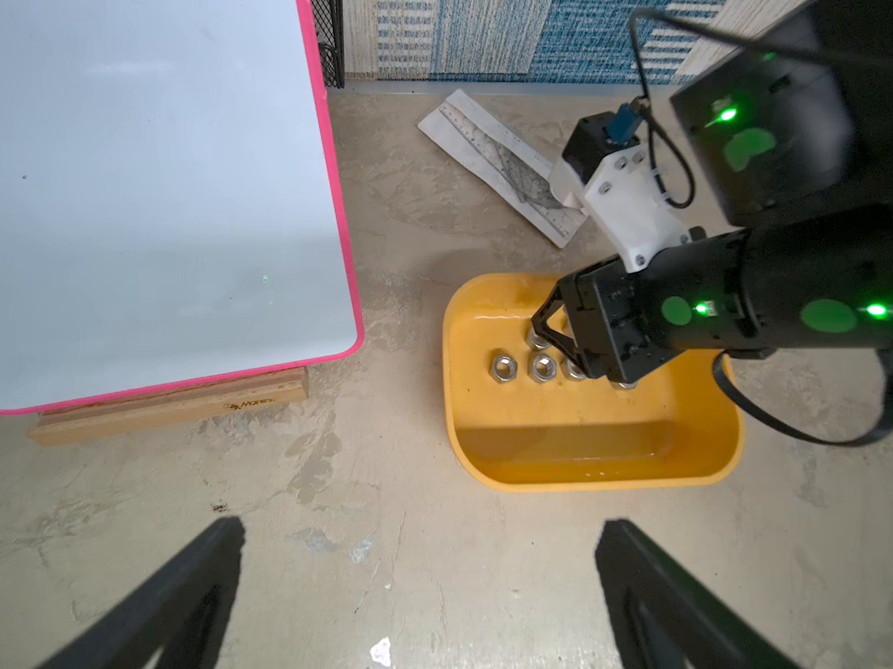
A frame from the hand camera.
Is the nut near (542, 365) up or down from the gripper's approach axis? down
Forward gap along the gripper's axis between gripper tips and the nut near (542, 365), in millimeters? 243 mm
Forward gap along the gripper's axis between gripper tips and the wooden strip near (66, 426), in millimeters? 143 mm
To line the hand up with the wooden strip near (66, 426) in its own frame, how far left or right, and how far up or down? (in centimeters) left: 25.6 cm and down: 9.0 cm
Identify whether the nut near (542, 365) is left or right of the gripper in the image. right
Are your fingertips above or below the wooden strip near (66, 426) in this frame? below
